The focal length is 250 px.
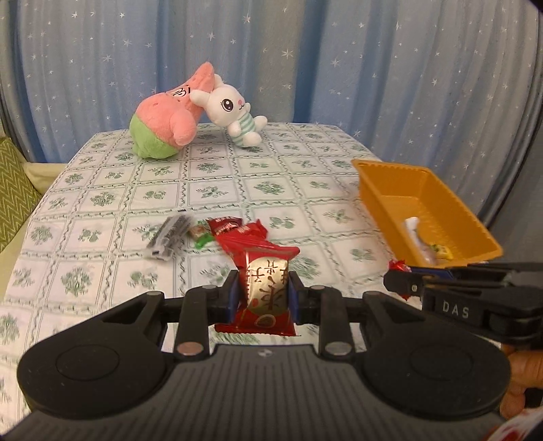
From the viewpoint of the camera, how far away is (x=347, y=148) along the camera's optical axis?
646mm

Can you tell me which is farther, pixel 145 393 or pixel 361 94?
pixel 361 94

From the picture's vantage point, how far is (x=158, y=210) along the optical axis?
37.8cm

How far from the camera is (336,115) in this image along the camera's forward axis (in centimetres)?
81.6

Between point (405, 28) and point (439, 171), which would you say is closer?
point (405, 28)

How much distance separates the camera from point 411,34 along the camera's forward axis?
1.954 ft

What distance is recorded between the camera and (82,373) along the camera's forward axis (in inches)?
1.59

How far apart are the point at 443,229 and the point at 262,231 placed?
0.362 meters

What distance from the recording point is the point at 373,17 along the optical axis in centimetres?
58.5

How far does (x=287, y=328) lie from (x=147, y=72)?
0.914 m

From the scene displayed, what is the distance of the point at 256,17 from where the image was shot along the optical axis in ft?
2.008

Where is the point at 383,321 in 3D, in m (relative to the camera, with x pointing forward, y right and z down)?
(0.071, 0.039, 0.035)

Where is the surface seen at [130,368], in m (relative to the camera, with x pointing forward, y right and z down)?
(0.048, -0.033, 0.038)

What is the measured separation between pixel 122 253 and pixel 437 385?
0.355 m

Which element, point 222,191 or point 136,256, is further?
point 222,191

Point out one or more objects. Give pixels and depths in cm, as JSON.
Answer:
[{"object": "counter", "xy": [238, 183], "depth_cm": 45.3}, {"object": "red-and-gold wrapped snack", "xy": [266, 288], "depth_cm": 13.0}, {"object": "white bunny plush", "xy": [234, 109], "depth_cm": 51.3}, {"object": "pink-and-green star plush", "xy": [166, 119], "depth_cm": 44.1}]

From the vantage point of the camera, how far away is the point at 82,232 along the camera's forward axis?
31.9 centimetres

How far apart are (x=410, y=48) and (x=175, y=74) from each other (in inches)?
32.85
